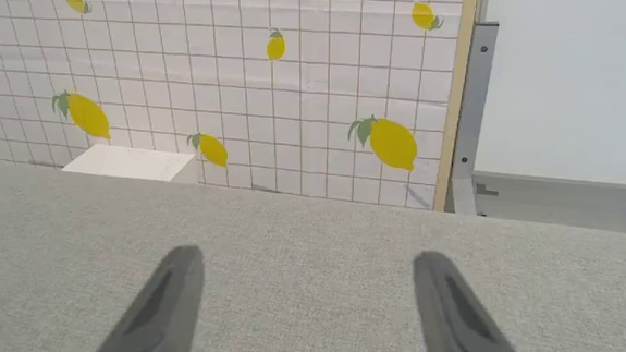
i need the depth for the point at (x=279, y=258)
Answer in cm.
around 36.5 cm
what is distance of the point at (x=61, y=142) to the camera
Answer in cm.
around 109.5 cm
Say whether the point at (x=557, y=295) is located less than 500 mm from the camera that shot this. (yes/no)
yes
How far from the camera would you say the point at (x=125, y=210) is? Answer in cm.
around 42.3 cm
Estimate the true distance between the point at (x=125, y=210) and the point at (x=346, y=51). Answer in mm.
around 550 mm
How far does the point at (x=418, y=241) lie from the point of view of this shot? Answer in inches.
around 15.6 in
